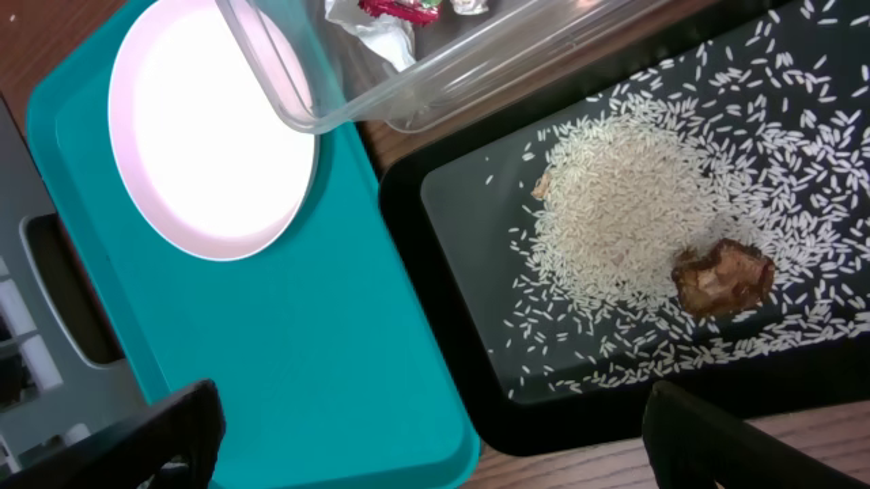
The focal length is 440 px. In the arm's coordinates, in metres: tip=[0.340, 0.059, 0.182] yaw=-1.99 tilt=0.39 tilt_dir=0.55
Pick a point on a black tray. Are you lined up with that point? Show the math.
Black tray: at (805, 378)
Spot straight below the gripper: (530, 239)
Offset right in the image ≈ 0.148 m
Offset up in the image ≈ -0.064 m
Image right, in the arm's axes = (cos(yaw), sin(yaw)) = (cos(-1.99), sin(-1.99)) = (-0.407, -0.913)
Image up, in the arm's axes = (-sin(yaw), cos(yaw)) = (0.913, -0.407)
Move = offset right * image right + offset up * image up = 0.148 * (-0.407, -0.913) + (-0.064) * (0.913, -0.407) = (-0.119, -0.109) m
Goal = tip + move = (0.340, 0.059) + (-0.119, -0.109) = (0.221, -0.050) m
Length of the move = sqrt((-0.119)^2 + (-0.109)^2) = 0.161 m
Lined up (within 0.02 m)? 0.161 >= 0.02, so no
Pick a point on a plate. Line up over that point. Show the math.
Plate: at (215, 165)
Spot straight below the gripper: (530, 239)
Offset right in the image ≈ -0.237 m
Offset up in the image ≈ 0.040 m
Image right, in the arm's axes = (cos(yaw), sin(yaw)) = (cos(-1.99), sin(-1.99)) = (-0.407, -0.913)
Image up, in the arm's axes = (-sin(yaw), cos(yaw)) = (0.913, -0.407)
Move = offset right * image right + offset up * image up = -0.237 * (-0.407, -0.913) + 0.040 * (0.913, -0.407) = (0.133, 0.200) m
Goal = tip + move = (0.340, 0.059) + (0.133, 0.200) = (0.473, 0.259) m
Length of the move = sqrt(0.133^2 + 0.200^2) = 0.240 m
Lined up already (within 0.02 m)? 0.240 >= 0.02, so no
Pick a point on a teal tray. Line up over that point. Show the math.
Teal tray: at (291, 323)
Spot straight below the gripper: (530, 239)
Offset right in the image ≈ -0.179 m
Offset up in the image ≈ -0.082 m
Image right, in the arm's axes = (cos(yaw), sin(yaw)) = (cos(-1.99), sin(-1.99)) = (-0.407, -0.913)
Image up, in the arm's axes = (-sin(yaw), cos(yaw)) = (0.913, -0.407)
Move = offset right * image right + offset up * image up = -0.179 * (-0.407, -0.913) + (-0.082) * (0.913, -0.407) = (-0.002, 0.197) m
Goal = tip + move = (0.340, 0.059) + (-0.002, 0.197) = (0.338, 0.256) m
Length of the move = sqrt((-0.002)^2 + 0.197^2) = 0.197 m
Lined up already (within 0.02 m)? 0.197 >= 0.02, so no
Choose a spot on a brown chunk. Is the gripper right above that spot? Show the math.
Brown chunk: at (723, 280)
Spot straight below the gripper: (530, 239)
Offset right in the image ≈ 0.098 m
Offset up in the image ≈ -0.010 m
Image right, in the arm's axes = (cos(yaw), sin(yaw)) = (cos(-1.99), sin(-1.99)) = (-0.407, -0.913)
Image up, in the arm's axes = (-sin(yaw), cos(yaw)) = (0.913, -0.407)
Move = offset right * image right + offset up * image up = 0.098 * (-0.407, -0.913) + (-0.010) * (0.913, -0.407) = (-0.049, -0.085) m
Goal = tip + move = (0.340, 0.059) + (-0.049, -0.085) = (0.291, -0.026) m
Length of the move = sqrt((-0.049)^2 + (-0.085)^2) = 0.098 m
Lined up (within 0.02 m)? 0.098 >= 0.02, so no
